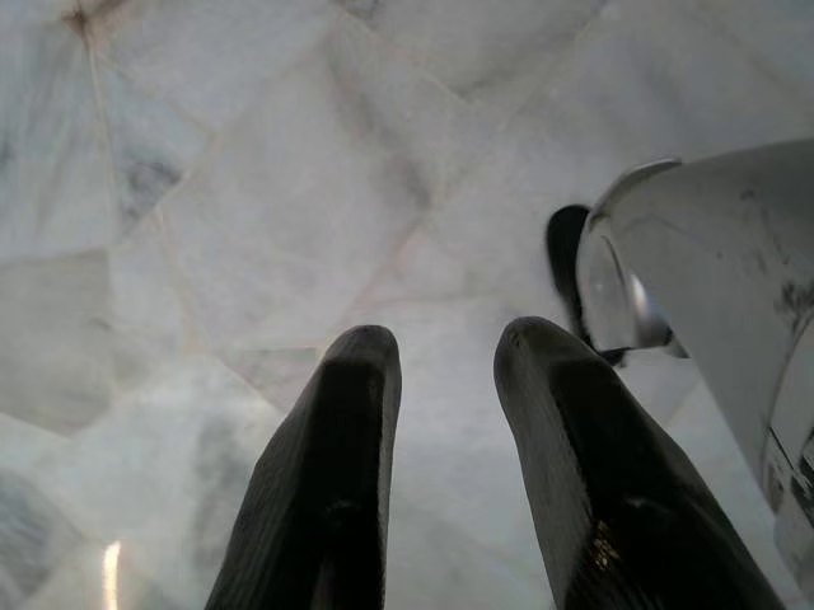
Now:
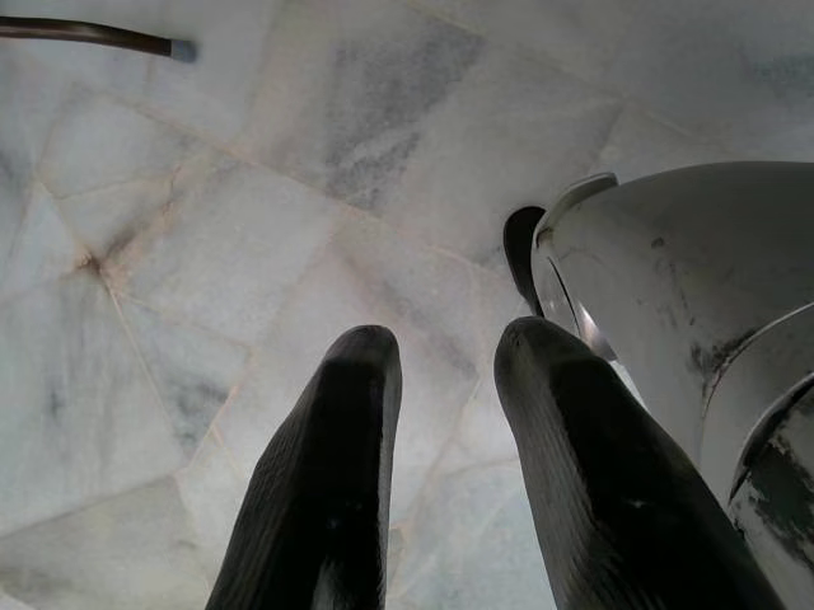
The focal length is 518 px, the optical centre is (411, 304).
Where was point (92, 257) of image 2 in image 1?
[80, 10]
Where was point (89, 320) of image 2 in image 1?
[61, 75]
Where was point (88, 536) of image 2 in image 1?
[5, 298]
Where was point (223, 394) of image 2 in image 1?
[176, 176]
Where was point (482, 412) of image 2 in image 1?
[425, 245]
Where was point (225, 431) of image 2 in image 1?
[169, 215]
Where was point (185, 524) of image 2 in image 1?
[105, 303]
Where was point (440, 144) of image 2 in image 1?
out of view
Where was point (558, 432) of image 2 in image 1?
on the gripper
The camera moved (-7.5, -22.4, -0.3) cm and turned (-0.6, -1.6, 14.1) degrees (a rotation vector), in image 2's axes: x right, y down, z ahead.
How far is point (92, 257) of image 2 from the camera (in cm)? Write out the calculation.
In image 1: (80, 10)
Lens distortion: small
With the camera's turn undone = (80, 10) rotated by (0.6, 1.6, -14.1) degrees = (37, 95)
Disparity in y = 95 - 257 = -162 px
Pixels from centre = 95 - 304 = -209 px
Depth = (focal length * move down - pixels from centre * move ahead) / disparity = (518 * (-22.4) - (-209) * (-0.3)) / (-162) = (-11603.2 - 62.7) / (-162) = -11665.9 / (-162) = 72.0 cm
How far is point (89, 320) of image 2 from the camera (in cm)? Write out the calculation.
In image 1: (61, 75)
Lens distortion: small
With the camera's turn undone = (61, 75) rotated by (0.6, 1.6, -14.1) degrees = (36, 162)
Disparity in y = 162 - 320 = -158 px
Pixels from centre = 162 - 304 = -142 px
Depth = (focal length * move down - pixels from centre * move ahead) / disparity = (518 * (-22.4) - (-142) * (-0.3)) / (-158) = (-11603.2 - 42.6) / (-158) = -11645.8 / (-158) = 73.7 cm
